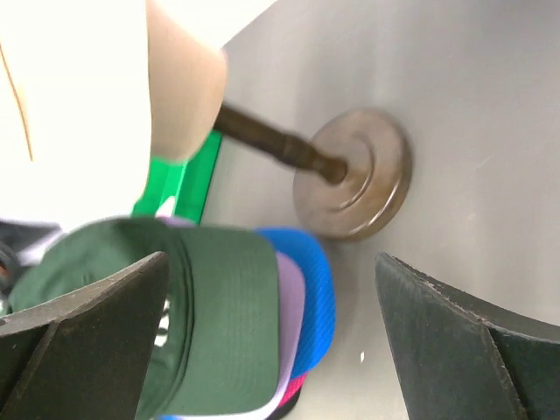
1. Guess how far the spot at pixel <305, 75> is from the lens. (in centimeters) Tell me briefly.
Seen from the camera, the spot at pixel <305, 75> lies at a depth of 51.2 cm.
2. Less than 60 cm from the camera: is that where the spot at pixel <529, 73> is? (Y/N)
Y
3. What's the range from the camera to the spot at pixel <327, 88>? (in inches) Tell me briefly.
The distance between the lens and the spot at pixel <327, 88> is 18.4 in.
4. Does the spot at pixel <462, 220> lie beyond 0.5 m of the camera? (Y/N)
N
